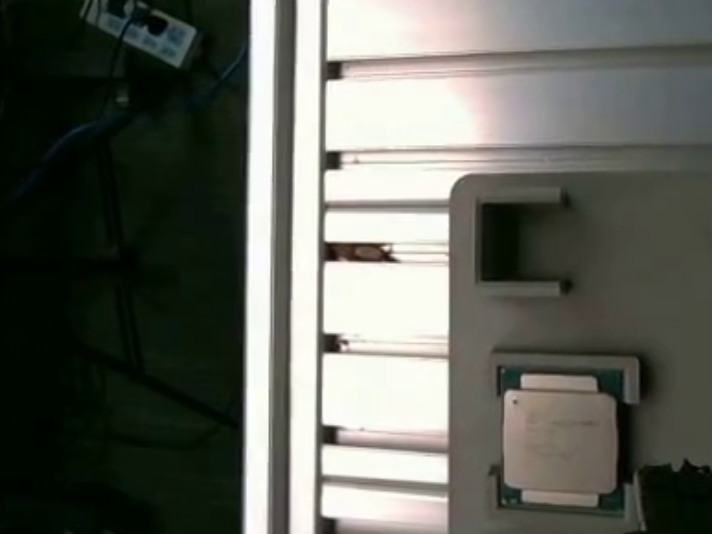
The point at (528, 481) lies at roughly 27 centimetres from the camera.
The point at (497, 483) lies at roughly 28 centimetres from the camera.
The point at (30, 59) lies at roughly 129 centimetres from the camera.
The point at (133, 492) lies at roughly 122 centimetres from the camera.
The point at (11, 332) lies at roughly 131 centimetres from the camera.
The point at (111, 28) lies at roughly 123 centimetres from the camera.
